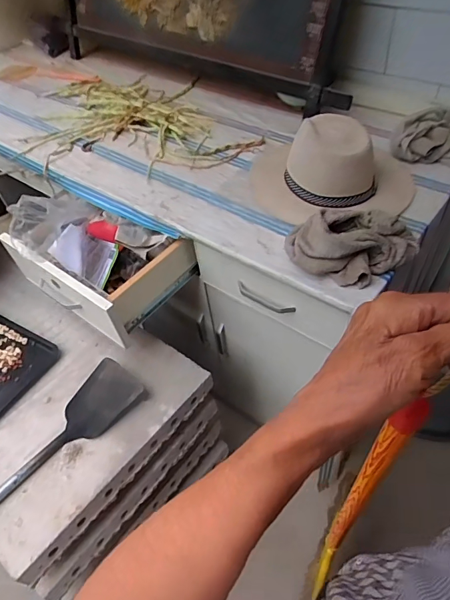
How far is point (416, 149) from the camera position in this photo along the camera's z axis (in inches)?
35.10

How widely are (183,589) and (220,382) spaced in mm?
1169

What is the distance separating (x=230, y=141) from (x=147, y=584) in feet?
3.222

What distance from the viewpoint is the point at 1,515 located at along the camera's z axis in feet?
2.381

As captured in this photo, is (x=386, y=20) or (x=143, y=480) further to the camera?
(x=386, y=20)

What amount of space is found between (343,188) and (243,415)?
0.859m

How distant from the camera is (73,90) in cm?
127.7

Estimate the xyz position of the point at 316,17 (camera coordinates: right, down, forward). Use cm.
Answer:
(20.1, -61.9, 92.9)

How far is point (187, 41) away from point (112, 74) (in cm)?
36.7

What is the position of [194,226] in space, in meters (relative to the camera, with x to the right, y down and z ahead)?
(-0.061, -0.148, 0.852)

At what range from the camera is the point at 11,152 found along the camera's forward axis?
44.64 inches

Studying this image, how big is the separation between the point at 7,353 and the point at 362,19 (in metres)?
1.091

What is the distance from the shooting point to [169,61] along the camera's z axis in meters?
1.212

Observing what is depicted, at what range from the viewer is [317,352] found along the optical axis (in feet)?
2.693

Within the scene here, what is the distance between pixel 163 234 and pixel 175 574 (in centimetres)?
71.9

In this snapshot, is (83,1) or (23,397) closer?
(23,397)

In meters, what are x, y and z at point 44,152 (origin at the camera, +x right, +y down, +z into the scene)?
(-0.459, -0.375, 1.085)

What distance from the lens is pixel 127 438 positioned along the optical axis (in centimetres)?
81.2

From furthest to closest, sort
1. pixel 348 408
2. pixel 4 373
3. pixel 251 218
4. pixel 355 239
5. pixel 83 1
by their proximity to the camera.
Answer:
pixel 83 1, pixel 4 373, pixel 251 218, pixel 355 239, pixel 348 408

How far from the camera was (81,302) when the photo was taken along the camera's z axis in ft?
2.797

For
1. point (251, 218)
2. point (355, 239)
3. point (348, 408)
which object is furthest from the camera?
point (251, 218)

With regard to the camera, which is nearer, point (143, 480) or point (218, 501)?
point (218, 501)

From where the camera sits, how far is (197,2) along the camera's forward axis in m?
1.101
